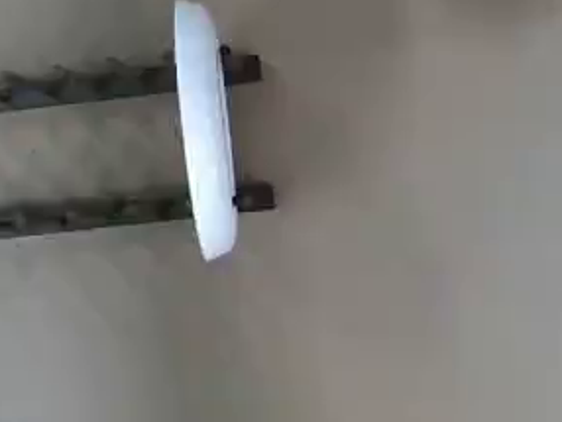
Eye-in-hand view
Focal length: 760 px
If I'm looking through this camera, how far away is the spot at (x=411, y=358)? [cm]
Roughly 63.2 cm
How far away does the spot at (x=101, y=326) sit from the point where this was shot? [cm]
Roughly 64.9 cm
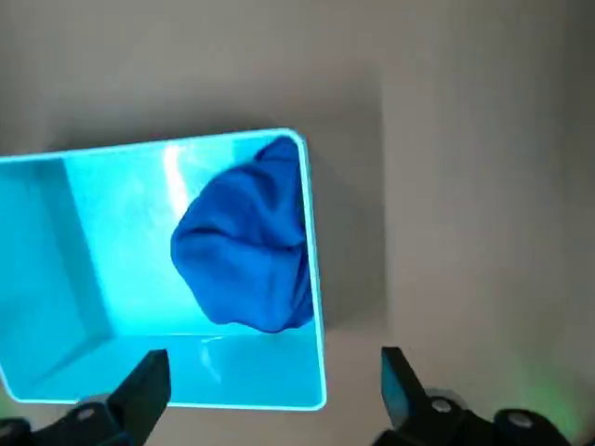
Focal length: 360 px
If I'm looking through this camera, how far away is the spot at (x=162, y=253)? [cm]
Roughly 39.6 cm
How far away does the spot at (x=453, y=392) sit from the point where this was shot? [cm]
Roughly 40.1 cm
